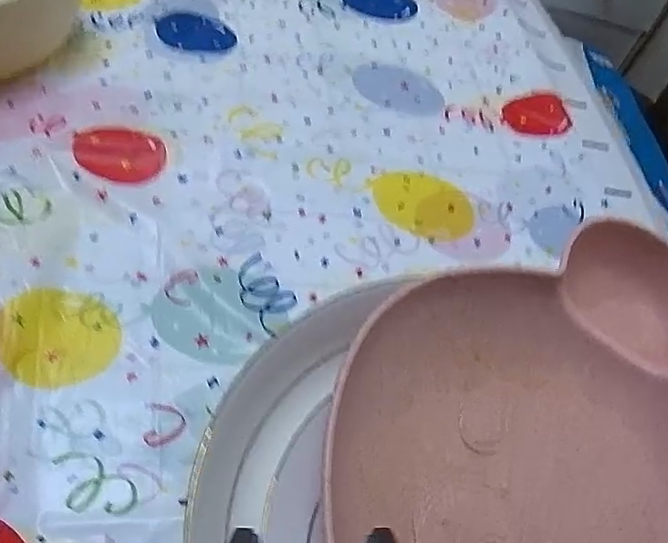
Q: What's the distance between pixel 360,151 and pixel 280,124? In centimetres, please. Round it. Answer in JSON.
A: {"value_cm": 4}
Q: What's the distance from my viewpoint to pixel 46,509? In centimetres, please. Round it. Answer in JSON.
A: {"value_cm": 20}
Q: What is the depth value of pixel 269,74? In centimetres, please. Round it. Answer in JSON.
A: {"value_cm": 35}
